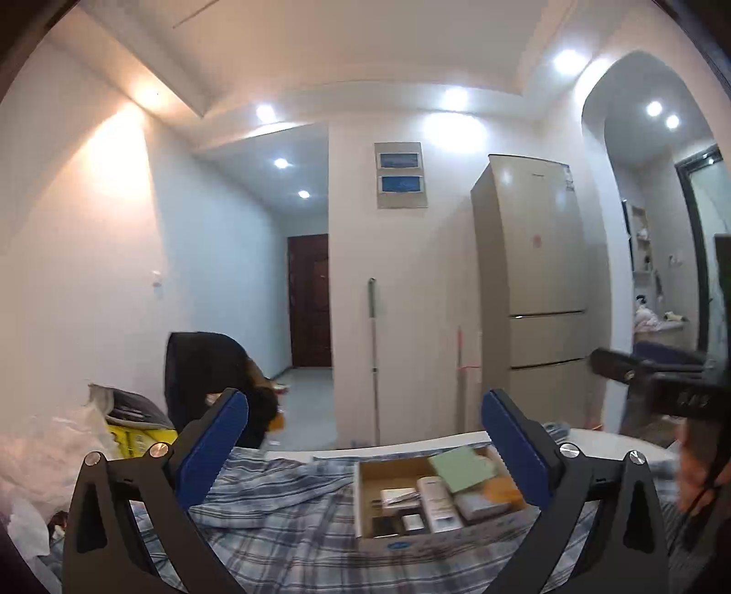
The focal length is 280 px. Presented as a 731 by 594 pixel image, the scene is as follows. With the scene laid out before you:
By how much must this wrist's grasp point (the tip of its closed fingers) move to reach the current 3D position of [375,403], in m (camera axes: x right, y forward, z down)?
(0.068, 1.586, 0.566)

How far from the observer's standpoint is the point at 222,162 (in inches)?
89.33

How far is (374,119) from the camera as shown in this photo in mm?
1729

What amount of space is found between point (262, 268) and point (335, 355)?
2329 mm

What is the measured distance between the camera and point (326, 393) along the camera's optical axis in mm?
3236

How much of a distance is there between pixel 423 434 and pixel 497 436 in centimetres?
179.6

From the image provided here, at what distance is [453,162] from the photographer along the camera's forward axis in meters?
1.682

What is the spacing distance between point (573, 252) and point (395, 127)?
1449 mm

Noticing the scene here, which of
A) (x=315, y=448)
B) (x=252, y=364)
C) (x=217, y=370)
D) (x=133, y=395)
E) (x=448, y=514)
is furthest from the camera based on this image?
(x=315, y=448)

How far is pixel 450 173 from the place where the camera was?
168.5 cm

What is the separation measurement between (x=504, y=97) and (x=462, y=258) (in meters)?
1.298

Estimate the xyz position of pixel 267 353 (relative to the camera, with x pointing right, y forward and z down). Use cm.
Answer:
(-132.6, 362.3, 61.4)

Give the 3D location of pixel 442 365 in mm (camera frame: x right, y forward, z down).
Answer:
(486, 1686, 354)

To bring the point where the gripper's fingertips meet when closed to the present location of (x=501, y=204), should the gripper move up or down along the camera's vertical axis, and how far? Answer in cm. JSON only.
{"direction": "up", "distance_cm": 53.9}

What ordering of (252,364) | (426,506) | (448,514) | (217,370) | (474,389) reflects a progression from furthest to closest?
(474,389) → (252,364) → (217,370) → (426,506) → (448,514)

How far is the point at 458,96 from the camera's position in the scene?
4.908 ft

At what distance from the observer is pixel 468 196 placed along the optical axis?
1.676 m

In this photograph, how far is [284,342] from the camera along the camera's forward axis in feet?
14.058

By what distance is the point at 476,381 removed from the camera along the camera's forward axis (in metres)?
1.668

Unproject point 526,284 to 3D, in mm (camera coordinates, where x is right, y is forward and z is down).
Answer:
(764, 1172, -115)

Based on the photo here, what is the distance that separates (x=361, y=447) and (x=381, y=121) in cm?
230.3

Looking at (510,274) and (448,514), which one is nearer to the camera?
(448,514)

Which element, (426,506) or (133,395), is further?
(133,395)

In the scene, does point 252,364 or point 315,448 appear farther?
point 315,448

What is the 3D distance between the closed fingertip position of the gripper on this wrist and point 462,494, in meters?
0.310

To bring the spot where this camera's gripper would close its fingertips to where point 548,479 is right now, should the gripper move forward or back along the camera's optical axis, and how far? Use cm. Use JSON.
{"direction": "back", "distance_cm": 7.5}

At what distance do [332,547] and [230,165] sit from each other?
9.993 ft
